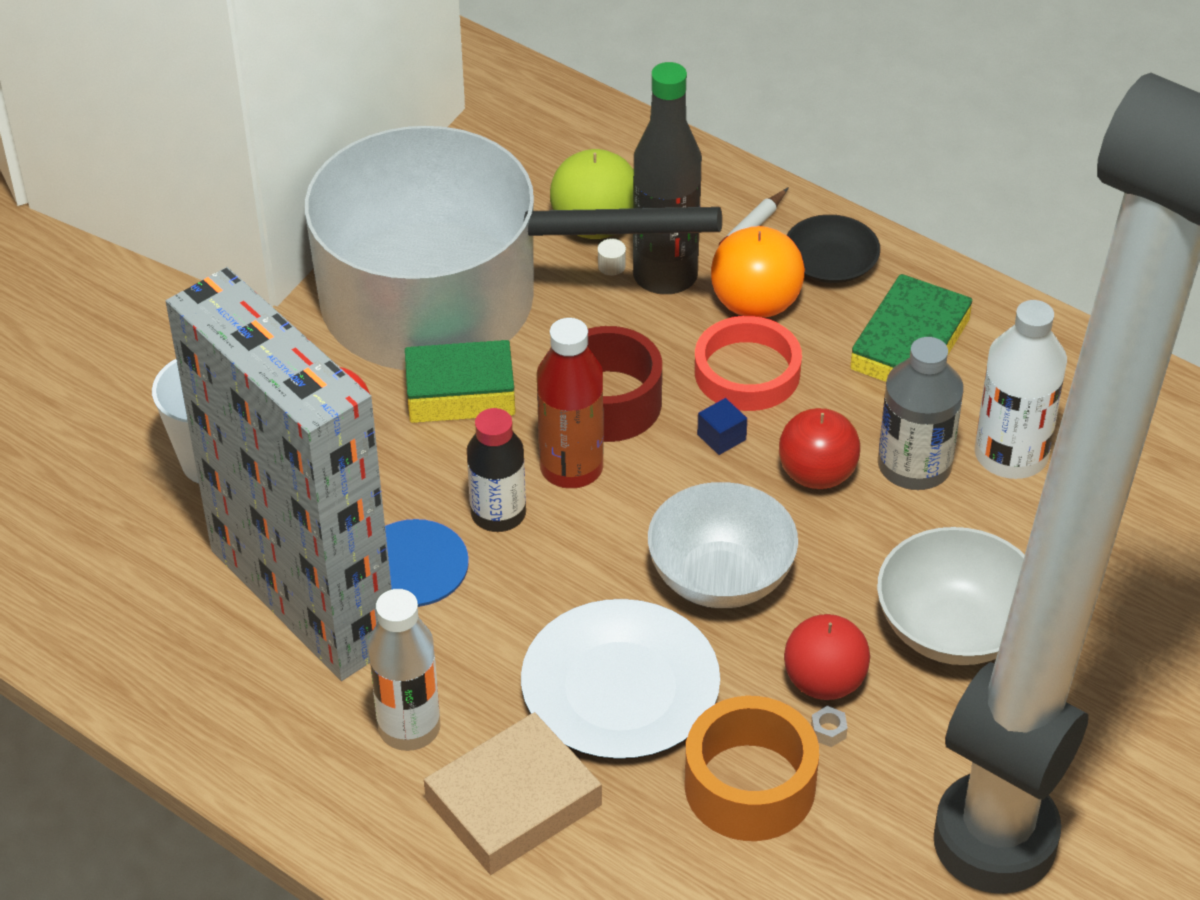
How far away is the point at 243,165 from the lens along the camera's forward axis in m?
2.14

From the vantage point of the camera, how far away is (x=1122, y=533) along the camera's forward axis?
2073 millimetres

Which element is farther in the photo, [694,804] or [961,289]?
[961,289]

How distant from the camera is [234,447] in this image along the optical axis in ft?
6.22

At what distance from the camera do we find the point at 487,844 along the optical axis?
183.5 cm

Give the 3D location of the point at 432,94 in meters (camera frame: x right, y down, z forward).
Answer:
(-0.159, -0.338, 2.378)

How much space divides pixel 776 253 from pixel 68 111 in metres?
0.64

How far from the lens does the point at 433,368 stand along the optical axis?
2.16 metres

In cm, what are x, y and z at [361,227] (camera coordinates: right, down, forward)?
(-22.0, -20.5, 230.5)

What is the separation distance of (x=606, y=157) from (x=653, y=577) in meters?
0.44

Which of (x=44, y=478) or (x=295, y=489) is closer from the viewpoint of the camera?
(x=295, y=489)

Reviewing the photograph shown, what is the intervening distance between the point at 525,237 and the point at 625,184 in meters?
0.15

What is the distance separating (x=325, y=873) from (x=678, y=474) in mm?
480

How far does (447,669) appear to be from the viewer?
1.98 metres

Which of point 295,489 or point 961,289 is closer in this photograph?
point 295,489

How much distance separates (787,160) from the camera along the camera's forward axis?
11.429ft

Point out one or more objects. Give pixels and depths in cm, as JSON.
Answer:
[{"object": "bottle", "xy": [667, 185], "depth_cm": 217.3}, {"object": "sponge", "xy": [459, 380], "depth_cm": 214.7}]

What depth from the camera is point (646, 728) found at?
1.93 m
